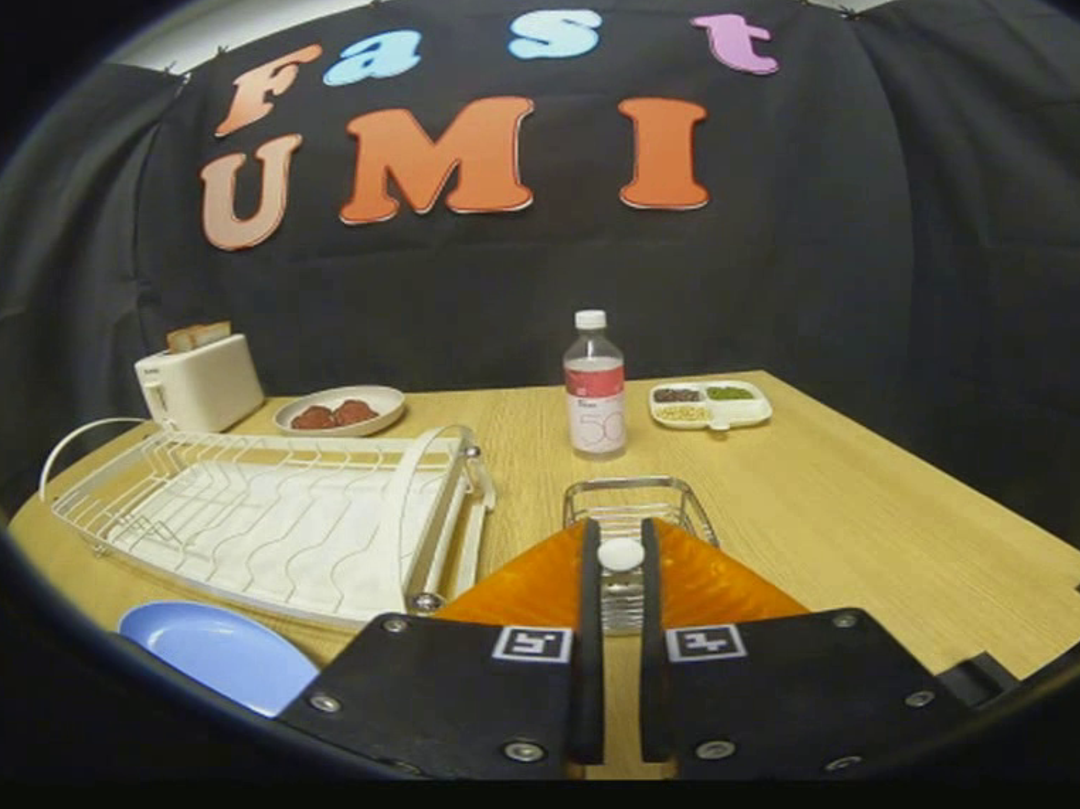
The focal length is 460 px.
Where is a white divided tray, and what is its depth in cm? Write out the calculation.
Pixel: (709, 403)
Edges: (649, 405), (771, 405)
Span in pixels = 771 - 649 = 122 px
True span: about 16.1 cm
Depth = focal length * true span / span in pixels = 460 * 16.1 / 122 = 60.7 cm
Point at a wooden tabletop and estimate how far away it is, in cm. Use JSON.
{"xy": [892, 517], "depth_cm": 33.5}
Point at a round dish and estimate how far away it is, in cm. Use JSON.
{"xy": [339, 410], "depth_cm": 58.3}
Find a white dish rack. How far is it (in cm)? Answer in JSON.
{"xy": [268, 509], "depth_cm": 33.5}
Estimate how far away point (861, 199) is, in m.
0.749
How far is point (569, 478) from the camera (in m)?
0.440
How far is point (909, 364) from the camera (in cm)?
83.7
